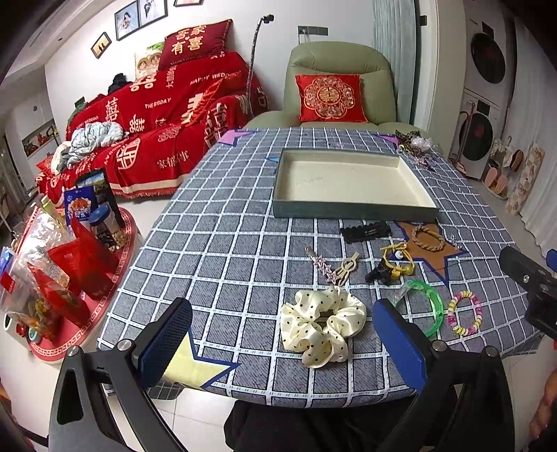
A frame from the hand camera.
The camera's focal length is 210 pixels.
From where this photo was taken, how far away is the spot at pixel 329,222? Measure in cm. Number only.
33.2
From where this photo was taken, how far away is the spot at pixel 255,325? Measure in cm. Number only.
22.3
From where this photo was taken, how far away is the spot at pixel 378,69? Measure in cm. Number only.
104.6
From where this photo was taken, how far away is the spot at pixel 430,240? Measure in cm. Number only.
29.4
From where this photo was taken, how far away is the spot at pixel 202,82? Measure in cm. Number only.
131.0
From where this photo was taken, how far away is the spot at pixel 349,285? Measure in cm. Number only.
25.1
